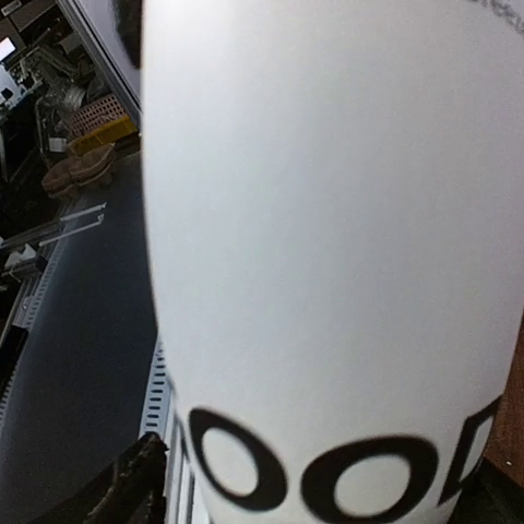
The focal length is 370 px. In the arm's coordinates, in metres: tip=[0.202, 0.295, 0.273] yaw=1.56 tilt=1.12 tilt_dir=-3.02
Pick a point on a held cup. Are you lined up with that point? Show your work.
Held cup: at (343, 240)
Spot straight below the gripper: (299, 457)
Gap right in the image: about 0.026 m
Gap up in the image: about 0.012 m
Image right, in the arm's axes = (cos(yaw), sin(yaw)) = (cos(1.56), sin(1.56)) = (0.011, 1.000)
Image up, in the arm's axes = (-sin(yaw), cos(yaw)) = (-1.000, 0.011)
Move = gap right * image right + gap up * image up = 0.026 * (0.011, 1.000) + 0.012 * (-1.000, 0.011) = (-0.012, 0.026) m
New position = tip + move = (0.202, 0.295) + (-0.012, 0.026) = (0.190, 0.321) m
Length of the move = sqrt((-0.012)^2 + 0.026^2) = 0.029 m
Lined up (within 0.02 m)? 0.029 >= 0.02, so no
